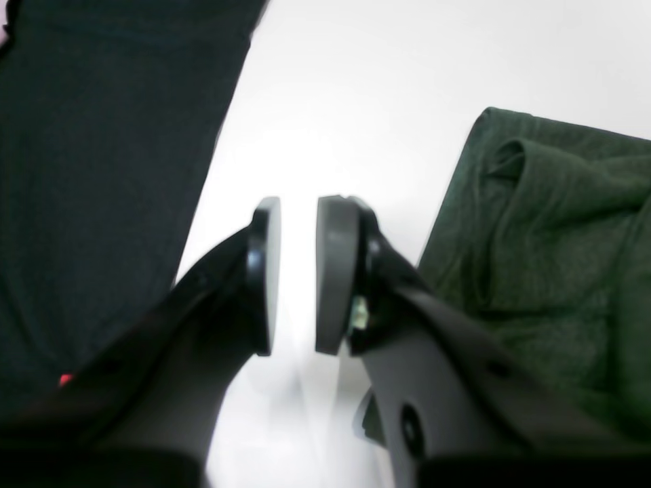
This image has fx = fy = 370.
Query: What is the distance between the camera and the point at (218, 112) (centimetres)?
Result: 23.1 centimetres
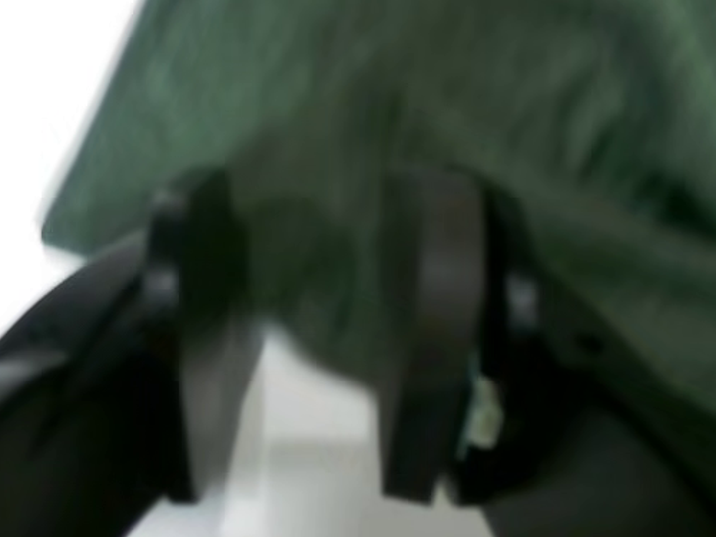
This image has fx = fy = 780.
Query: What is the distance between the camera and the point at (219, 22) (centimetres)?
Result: 15.2 centimetres
